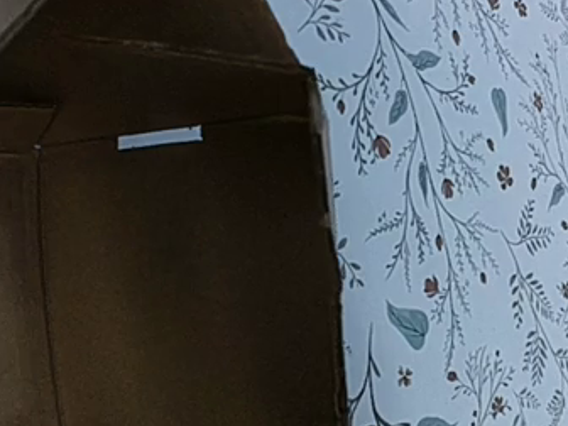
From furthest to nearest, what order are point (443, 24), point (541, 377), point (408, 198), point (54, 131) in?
point (541, 377) > point (443, 24) > point (408, 198) > point (54, 131)

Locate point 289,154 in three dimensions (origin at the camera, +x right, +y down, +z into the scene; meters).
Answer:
(0.001, -0.014, 0.137)

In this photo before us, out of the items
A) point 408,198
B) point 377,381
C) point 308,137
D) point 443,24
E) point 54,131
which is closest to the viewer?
point 308,137

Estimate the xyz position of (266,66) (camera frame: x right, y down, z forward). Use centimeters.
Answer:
(-0.4, -3.2, 12.4)

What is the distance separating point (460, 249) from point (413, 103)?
8.5 centimetres

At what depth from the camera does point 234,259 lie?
0.146 m

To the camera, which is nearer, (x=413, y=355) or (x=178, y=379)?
(x=178, y=379)

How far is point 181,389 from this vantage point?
15.2cm

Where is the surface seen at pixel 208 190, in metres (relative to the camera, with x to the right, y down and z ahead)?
(-0.019, -0.006, 0.148)

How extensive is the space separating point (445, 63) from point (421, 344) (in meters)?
0.161

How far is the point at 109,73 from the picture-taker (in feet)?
0.449

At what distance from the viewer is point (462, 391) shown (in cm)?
29.9

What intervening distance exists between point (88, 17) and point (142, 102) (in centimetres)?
2.9

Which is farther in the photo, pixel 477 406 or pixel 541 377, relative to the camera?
pixel 541 377

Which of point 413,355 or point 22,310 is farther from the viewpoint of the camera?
point 413,355

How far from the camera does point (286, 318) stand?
0.138 m

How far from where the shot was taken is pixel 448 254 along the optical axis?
0.302 m

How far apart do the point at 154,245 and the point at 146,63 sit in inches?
2.00

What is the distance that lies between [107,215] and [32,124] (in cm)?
3.5

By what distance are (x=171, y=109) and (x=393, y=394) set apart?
187 millimetres

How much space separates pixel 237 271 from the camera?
0.145 m

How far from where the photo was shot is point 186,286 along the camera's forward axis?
152mm

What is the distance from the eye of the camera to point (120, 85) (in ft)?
0.459
